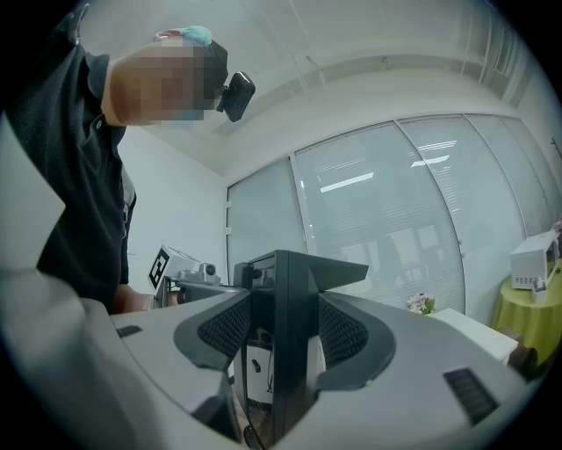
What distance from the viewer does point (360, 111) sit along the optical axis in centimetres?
100.2

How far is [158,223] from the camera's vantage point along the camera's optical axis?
0.866 m

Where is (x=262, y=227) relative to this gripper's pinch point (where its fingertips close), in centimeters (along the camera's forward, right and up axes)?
(111.6, -16.7, 2.4)

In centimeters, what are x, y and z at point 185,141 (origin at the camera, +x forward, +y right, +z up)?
(130.6, -121.5, 104.0)

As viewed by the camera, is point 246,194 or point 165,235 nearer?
point 165,235

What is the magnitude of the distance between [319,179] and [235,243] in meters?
1.028

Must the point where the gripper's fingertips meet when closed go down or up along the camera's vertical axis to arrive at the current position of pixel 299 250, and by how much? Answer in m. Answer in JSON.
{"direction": "down", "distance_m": 0.154}

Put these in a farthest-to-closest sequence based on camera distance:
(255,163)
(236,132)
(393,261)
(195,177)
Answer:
(236,132)
(255,163)
(195,177)
(393,261)

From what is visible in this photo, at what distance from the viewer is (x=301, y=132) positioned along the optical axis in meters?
1.268

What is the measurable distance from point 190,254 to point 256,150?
1373 millimetres

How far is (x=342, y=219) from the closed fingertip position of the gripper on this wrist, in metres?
0.945

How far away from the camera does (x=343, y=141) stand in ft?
3.457

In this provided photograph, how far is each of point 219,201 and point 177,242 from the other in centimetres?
66.4

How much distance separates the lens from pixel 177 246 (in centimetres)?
96.7

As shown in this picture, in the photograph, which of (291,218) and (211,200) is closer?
(291,218)

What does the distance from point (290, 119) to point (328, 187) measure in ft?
3.649

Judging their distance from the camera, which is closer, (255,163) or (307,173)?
(307,173)

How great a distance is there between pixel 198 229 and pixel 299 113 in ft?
5.779

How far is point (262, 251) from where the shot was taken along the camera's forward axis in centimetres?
116.8

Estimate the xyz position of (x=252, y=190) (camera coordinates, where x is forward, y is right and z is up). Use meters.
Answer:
(1.396, -0.317, 0.366)

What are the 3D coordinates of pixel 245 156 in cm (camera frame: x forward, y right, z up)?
(159.1, -47.4, 88.8)

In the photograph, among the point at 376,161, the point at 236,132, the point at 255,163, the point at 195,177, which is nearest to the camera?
the point at 376,161

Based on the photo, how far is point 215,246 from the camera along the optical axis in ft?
4.229

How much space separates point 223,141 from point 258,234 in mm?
1792

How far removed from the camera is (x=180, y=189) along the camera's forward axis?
1.091 meters

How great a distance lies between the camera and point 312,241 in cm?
98.5

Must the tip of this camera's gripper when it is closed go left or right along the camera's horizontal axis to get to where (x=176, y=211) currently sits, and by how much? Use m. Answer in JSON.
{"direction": "left", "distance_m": 0.953}
